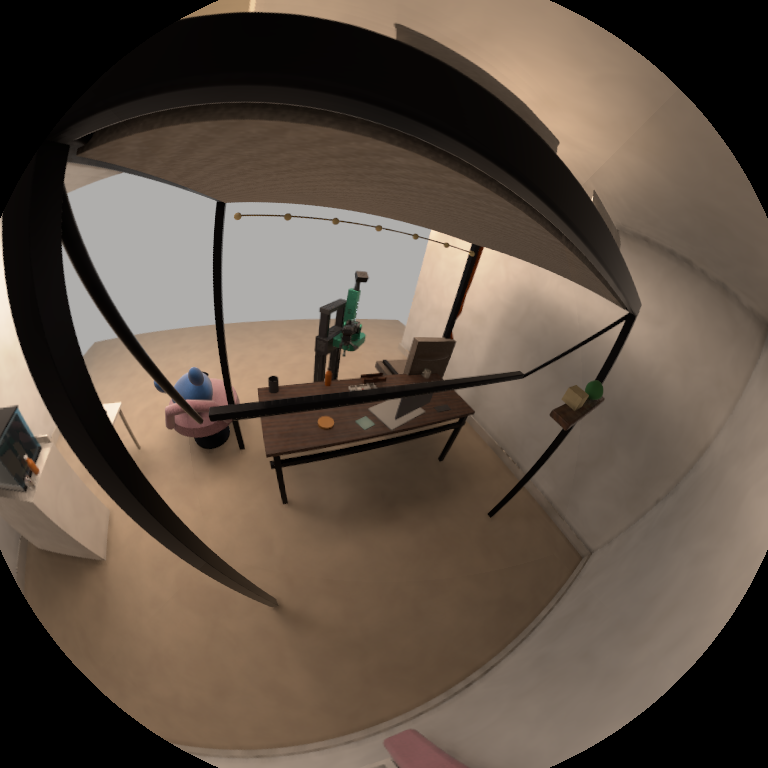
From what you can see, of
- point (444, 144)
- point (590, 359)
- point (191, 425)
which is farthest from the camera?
point (590, 359)

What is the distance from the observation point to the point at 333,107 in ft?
0.429

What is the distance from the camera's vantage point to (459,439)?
311.3 cm

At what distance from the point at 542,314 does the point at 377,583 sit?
3004 millimetres

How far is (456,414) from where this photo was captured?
223.6 cm

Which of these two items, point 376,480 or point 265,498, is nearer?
point 265,498

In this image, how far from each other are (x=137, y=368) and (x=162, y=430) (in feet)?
5.743

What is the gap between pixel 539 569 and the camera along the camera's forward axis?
168.3 centimetres

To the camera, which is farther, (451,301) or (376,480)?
(451,301)

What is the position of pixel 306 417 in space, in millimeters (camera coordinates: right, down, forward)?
(-580, 251, 1814)

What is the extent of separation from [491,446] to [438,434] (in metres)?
0.758

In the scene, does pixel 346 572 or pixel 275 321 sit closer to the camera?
pixel 346 572

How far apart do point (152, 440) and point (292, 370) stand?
222.5 cm

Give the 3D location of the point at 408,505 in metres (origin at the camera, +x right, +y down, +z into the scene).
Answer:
(0.233, 1.155, 2.199)

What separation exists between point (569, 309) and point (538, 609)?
2933 mm

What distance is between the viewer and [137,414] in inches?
81.76

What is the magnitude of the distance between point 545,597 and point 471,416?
8.291ft

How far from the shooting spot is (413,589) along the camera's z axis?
1517 mm

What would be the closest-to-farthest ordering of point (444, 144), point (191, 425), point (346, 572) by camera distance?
point (444, 144) → point (346, 572) → point (191, 425)

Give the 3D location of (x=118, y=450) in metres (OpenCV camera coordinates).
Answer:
(-0.397, 0.099, 0.215)

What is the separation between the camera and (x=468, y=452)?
2944 mm

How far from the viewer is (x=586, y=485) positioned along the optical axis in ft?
6.238

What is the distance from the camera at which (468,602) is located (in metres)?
1.436
